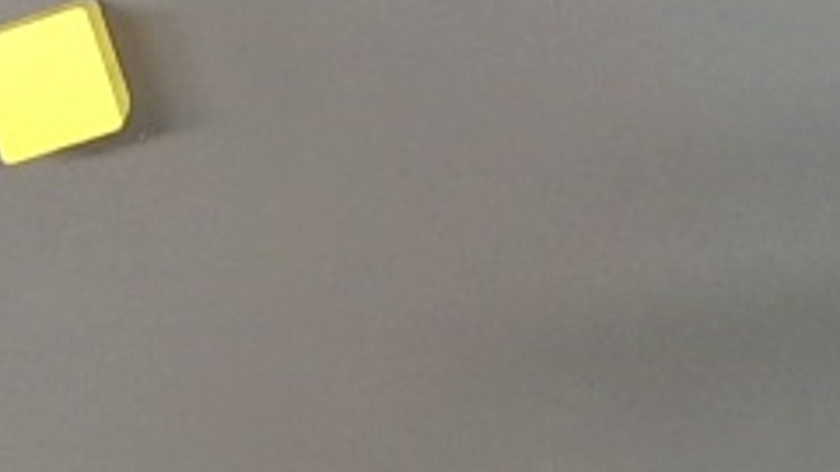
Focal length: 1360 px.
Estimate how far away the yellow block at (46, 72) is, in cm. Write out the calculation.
True span ≈ 5.1 cm
Edge pixels: (29, 19), (72, 148)
Span in the image = √((72 - 29)² + (148 - 19)²) = 136 px
Distance from the camera = focal length · true span / span in the image = 1360 · 5.1 / 136 = 51.0 cm
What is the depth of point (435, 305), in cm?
57.8
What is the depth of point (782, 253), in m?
0.572
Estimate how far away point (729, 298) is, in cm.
57.6
